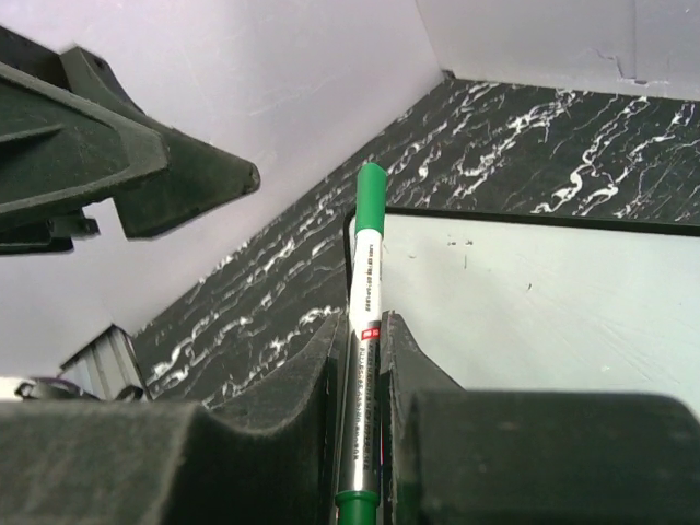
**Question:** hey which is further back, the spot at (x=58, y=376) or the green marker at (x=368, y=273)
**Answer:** The spot at (x=58, y=376) is more distant.

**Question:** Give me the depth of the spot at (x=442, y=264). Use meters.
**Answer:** Roughly 0.287 m.

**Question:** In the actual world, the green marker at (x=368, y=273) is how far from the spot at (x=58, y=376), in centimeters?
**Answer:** About 74.7 cm apart.

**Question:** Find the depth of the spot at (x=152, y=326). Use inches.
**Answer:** The camera is 28.3 in from the spot at (x=152, y=326).

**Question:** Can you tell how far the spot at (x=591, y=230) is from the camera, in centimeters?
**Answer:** Estimated at 22.1 cm.

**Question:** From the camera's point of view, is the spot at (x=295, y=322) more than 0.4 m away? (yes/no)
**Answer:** Yes

